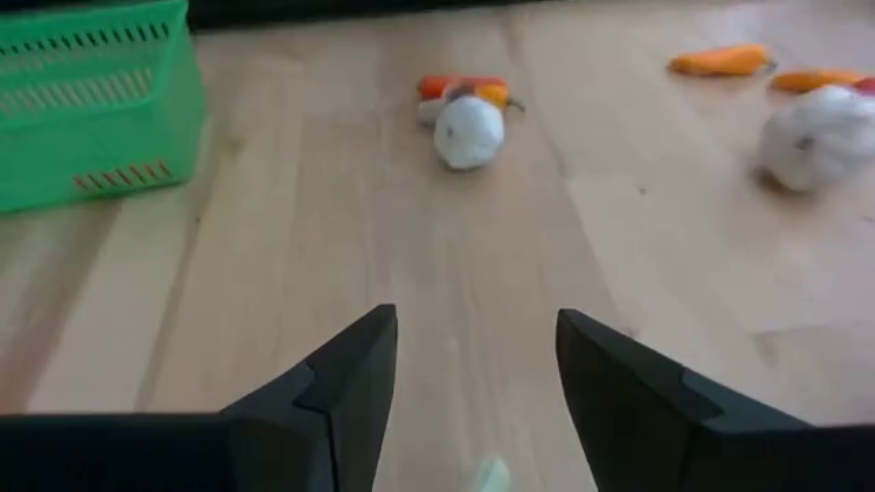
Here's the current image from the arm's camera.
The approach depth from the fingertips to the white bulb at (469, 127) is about 13.1 centimeters.
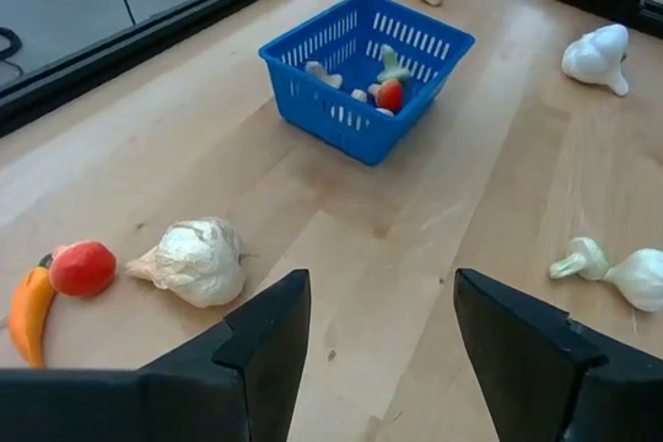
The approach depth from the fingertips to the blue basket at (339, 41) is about 28.7 centimeters.
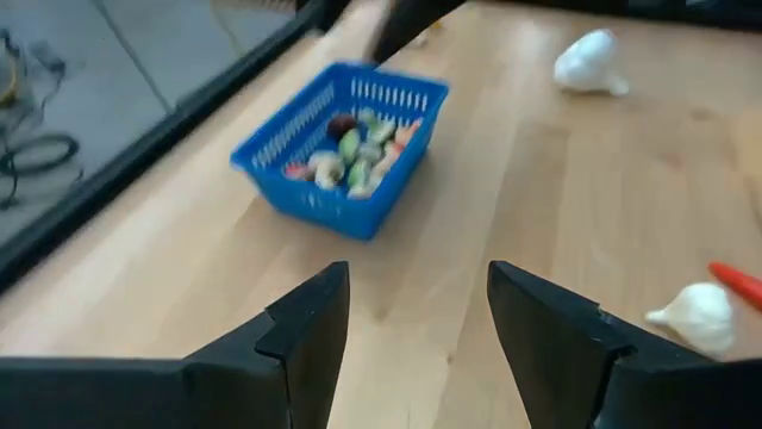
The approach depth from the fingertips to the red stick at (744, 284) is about 12.1 centimeters.
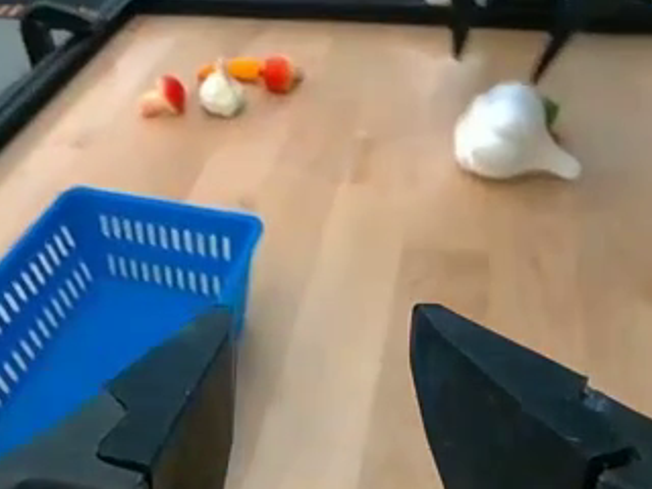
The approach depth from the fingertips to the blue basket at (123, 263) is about 23.5 centimeters.
